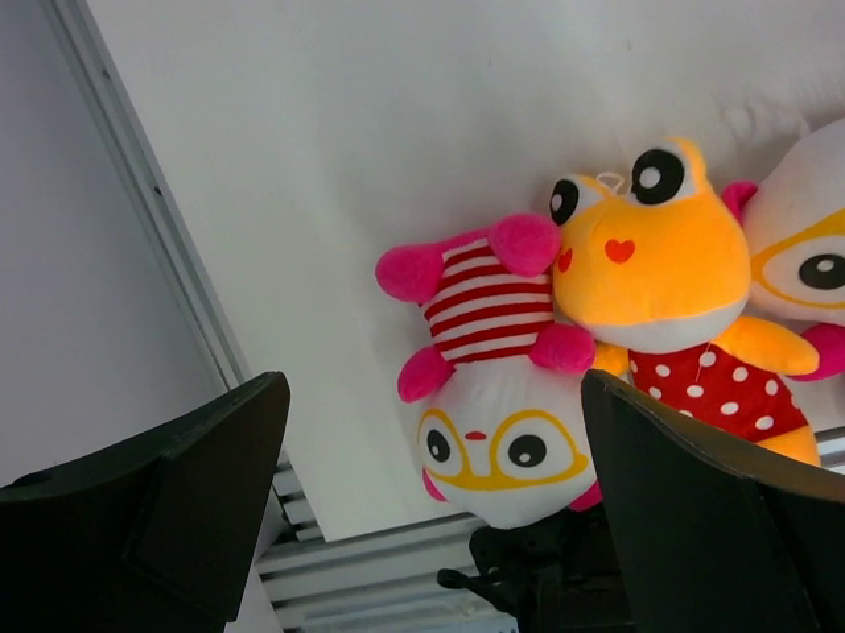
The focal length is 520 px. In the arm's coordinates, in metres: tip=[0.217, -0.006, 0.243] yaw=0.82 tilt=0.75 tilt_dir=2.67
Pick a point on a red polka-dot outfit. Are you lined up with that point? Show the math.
Red polka-dot outfit: at (703, 381)
Going straight down, the gripper lands at: (505, 308)
Offset right in the image ≈ 0.109 m
Offset up in the image ≈ -0.038 m
Image right, in the arm's axes = (cos(yaw), sin(yaw)) = (cos(0.82), sin(0.82)) = (0.682, 0.731)
Image up, in the arm's axes = (-sin(yaw), cos(yaw)) = (-0.731, 0.682)
Move = offset right × image right + offset up × image up = 0.109 × (0.682, 0.731) + (-0.038) × (-0.731, 0.682) = (0.102, 0.054) m
Goal = tip + move = (0.217, -0.006) + (0.102, 0.054) = (0.319, 0.048) m
Length of the move = √(0.102² + 0.054²) = 0.115 m
Lined up (within 0.02 m)? 0.115 ≥ 0.02, so no
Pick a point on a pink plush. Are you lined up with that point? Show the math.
Pink plush: at (479, 280)
Going straight down, the gripper lands at: (505, 308)
Offset right in the image ≈ -0.016 m
Offset up in the image ≈ 0.017 m
Image right, in the arm's axes = (cos(yaw), sin(yaw)) = (cos(0.82), sin(0.82)) = (0.682, 0.731)
Image up, in the arm's axes = (-sin(yaw), cos(yaw)) = (-0.731, 0.682)
Move = offset right × image right + offset up × image up = -0.016 × (0.682, 0.731) + 0.017 × (-0.731, 0.682) = (-0.023, 0.000) m
Goal = tip + move = (0.217, -0.006) + (-0.023, 0.000) = (0.194, -0.006) m
Length of the move = √((-0.023)² + 0.000²) = 0.023 m
Lined up (within 0.02 m)? 0.023 ≥ 0.02, so no
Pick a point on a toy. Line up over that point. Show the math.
Toy: at (652, 271)
Going straight down, the gripper lands at: (505, 308)
Offset right in the image ≈ 0.077 m
Offset up in the image ≈ 0.025 m
Image right, in the arm's axes = (cos(yaw), sin(yaw)) = (cos(0.82), sin(0.82)) = (0.682, 0.731)
Image up, in the arm's axes = (-sin(yaw), cos(yaw)) = (-0.731, 0.682)
Move = offset right × image right + offset up × image up = 0.077 × (0.682, 0.731) + 0.025 × (-0.731, 0.682) = (0.034, 0.073) m
Goal = tip + move = (0.217, -0.006) + (0.034, 0.073) = (0.251, 0.067) m
Length of the move = √(0.034² + 0.073²) = 0.081 m
Already lined up (within 0.02 m)? 0.081 ≥ 0.02, so no
